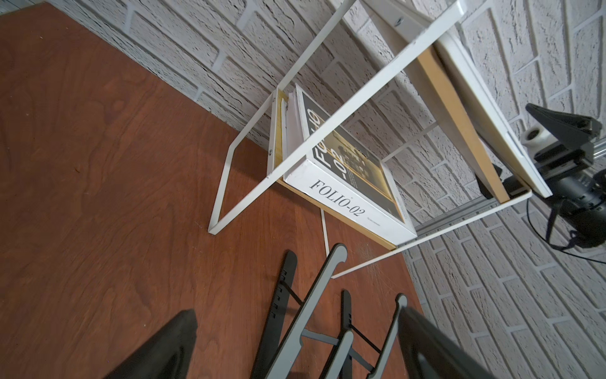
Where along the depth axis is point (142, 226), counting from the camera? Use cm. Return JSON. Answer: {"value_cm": 28}
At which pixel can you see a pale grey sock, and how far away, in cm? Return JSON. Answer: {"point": null, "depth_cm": null}
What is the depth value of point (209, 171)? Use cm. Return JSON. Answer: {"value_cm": 39}
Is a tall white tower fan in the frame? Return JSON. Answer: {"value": false}
